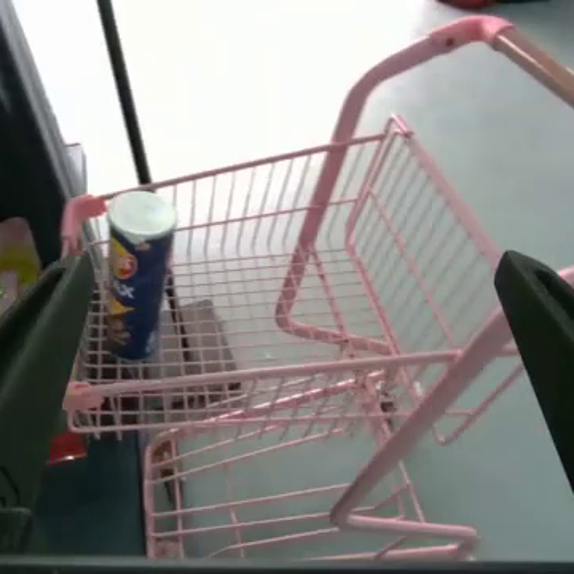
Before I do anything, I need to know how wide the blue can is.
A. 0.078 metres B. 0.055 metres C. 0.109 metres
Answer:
B. 0.055 metres
